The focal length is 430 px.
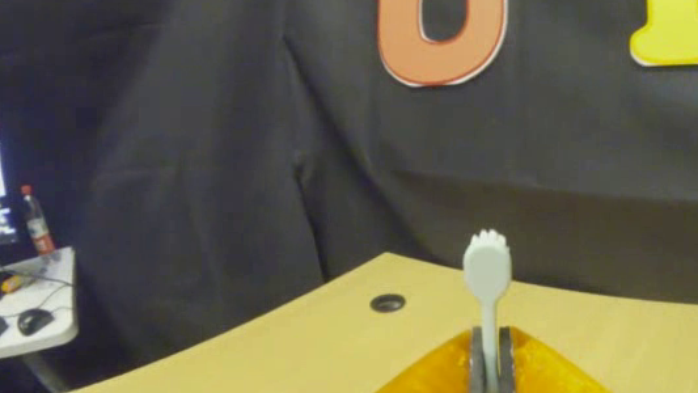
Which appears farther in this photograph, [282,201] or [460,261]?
[282,201]

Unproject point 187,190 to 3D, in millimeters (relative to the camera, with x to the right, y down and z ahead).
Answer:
(-362, -4, 877)

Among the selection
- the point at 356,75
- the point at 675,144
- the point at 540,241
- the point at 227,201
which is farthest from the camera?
the point at 227,201

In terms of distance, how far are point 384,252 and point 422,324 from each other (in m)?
0.34

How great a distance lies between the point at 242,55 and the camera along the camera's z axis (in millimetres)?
907

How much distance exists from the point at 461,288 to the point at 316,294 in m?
0.25

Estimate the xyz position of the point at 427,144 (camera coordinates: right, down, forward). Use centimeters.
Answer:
(13.3, -10.0, 70.5)

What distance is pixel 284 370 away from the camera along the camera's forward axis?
510 mm

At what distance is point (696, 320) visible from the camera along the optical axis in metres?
0.38

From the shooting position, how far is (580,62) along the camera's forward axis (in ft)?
1.48

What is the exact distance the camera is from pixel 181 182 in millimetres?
867

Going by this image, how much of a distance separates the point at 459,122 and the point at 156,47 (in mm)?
669

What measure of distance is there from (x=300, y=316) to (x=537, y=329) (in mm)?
359

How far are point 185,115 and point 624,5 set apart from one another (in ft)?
2.77

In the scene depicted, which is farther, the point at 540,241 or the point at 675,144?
the point at 540,241

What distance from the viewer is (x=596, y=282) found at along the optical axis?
522 mm

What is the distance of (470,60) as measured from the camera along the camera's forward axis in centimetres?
59.3

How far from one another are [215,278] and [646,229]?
33.80 inches

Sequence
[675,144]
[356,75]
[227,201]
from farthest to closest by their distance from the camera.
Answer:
[227,201] → [356,75] → [675,144]

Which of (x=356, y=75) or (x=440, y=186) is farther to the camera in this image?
(x=356, y=75)

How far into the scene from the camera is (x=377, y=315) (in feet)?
2.06

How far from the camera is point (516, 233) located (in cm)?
60.8

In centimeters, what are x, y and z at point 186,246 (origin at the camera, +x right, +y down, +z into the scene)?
(-37.1, 13.1, 87.9)
